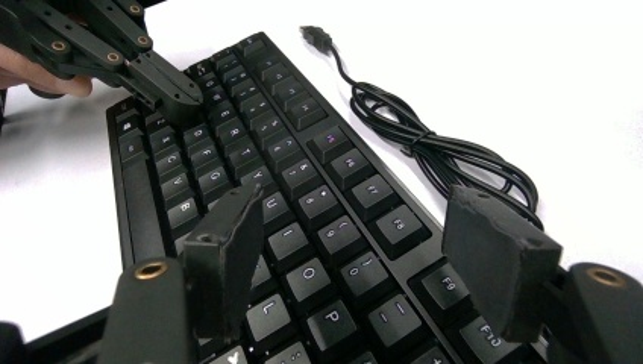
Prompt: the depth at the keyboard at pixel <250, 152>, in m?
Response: Its depth is about 0.169 m.

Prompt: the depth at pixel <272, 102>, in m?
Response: Its depth is about 0.193 m.

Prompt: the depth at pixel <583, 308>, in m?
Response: Its depth is about 0.053 m.

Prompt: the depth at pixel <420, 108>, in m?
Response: Its depth is about 0.192 m.

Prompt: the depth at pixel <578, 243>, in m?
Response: Its depth is about 0.130 m.

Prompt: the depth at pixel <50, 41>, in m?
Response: Its depth is about 0.163 m.

